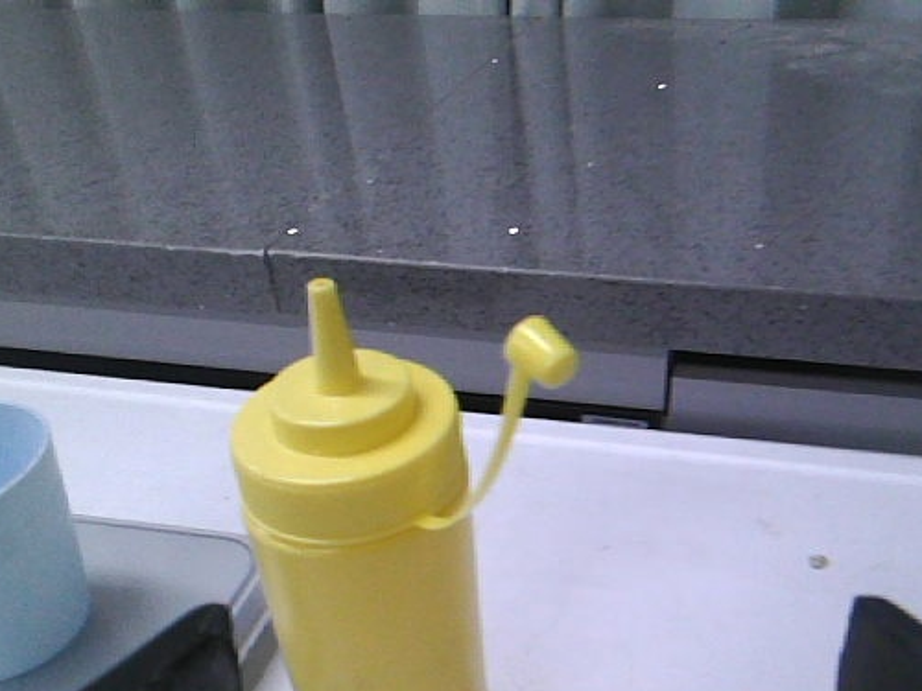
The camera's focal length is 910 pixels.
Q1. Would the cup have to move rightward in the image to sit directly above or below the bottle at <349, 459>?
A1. Yes.

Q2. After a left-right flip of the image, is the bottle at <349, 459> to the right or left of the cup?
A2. Left.

